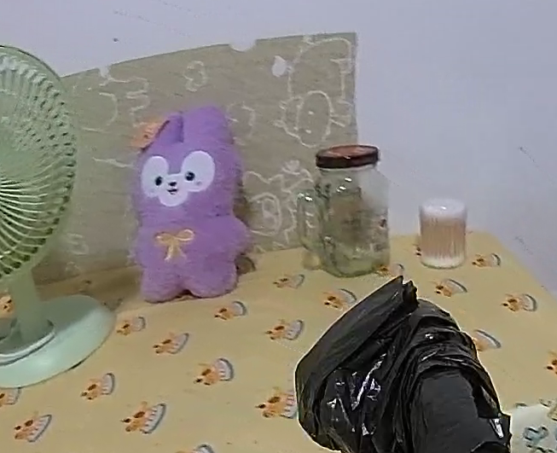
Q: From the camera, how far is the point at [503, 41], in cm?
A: 62.0
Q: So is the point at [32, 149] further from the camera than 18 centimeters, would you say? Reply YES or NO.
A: YES.
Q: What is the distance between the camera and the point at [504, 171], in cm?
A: 67.1
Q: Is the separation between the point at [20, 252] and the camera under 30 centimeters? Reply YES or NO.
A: NO.
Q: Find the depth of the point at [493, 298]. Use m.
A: 0.494
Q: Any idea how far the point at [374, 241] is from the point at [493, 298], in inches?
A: 5.9
